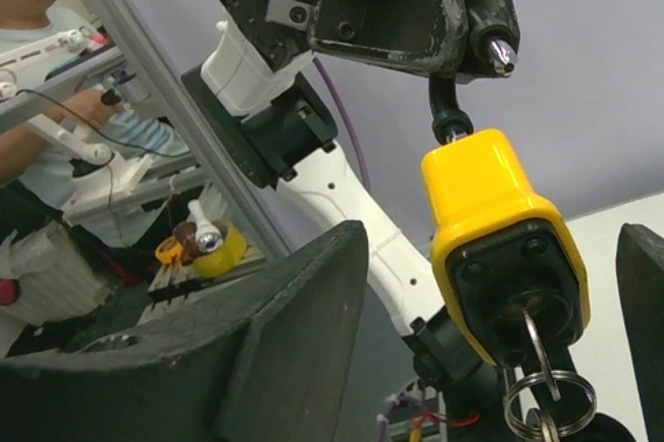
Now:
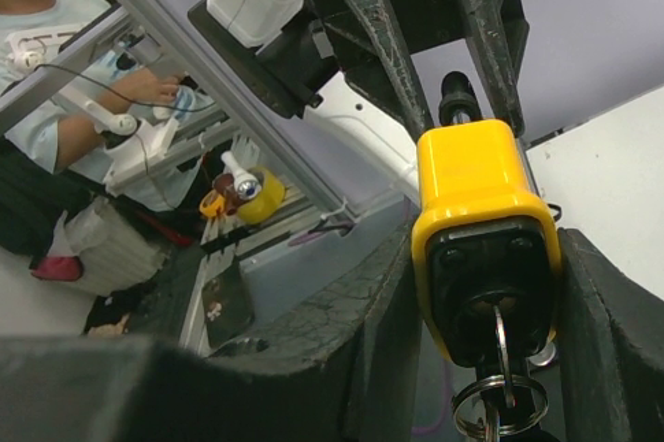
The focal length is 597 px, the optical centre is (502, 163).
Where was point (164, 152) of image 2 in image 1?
[132, 188]
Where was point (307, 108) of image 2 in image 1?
[280, 181]
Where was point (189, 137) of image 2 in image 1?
[160, 177]
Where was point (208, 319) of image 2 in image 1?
hidden
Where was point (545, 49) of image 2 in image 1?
[528, 148]
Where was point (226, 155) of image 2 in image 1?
[193, 203]
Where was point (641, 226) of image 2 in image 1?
[599, 340]
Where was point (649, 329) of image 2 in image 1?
on the gripper
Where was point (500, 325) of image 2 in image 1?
moved
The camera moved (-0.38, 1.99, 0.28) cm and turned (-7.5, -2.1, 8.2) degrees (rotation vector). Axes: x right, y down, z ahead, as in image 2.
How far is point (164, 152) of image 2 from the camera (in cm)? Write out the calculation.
Match in image 1: (132, 188)
Lens distortion: small
With the camera's turn undone = (132, 188) rotated by (7.5, 2.1, -8.2) degrees = (164, 160)
Shift in y = 160 − 152 = 8 px, too small to triangulate
Depth by eye ≈ 129.1 cm
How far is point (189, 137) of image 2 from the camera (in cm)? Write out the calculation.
Match in image 1: (160, 177)
Lens distortion: small
With the camera's turn undone = (160, 177) rotated by (7.5, 2.1, -8.2) degrees = (188, 146)
Shift in y = 146 − 137 = 9 px, too small to triangulate
Depth by eye ≈ 131.4 cm
